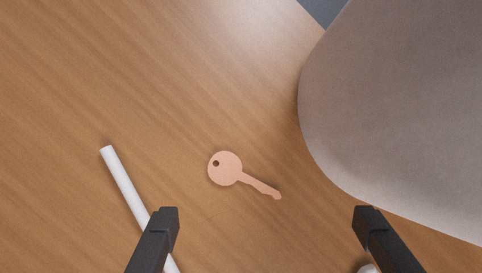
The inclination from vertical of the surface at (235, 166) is 90 deg.
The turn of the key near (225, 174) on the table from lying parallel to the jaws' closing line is 19 deg.
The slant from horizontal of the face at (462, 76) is 87 deg.
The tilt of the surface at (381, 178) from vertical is 5 deg.
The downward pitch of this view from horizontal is 78 deg.
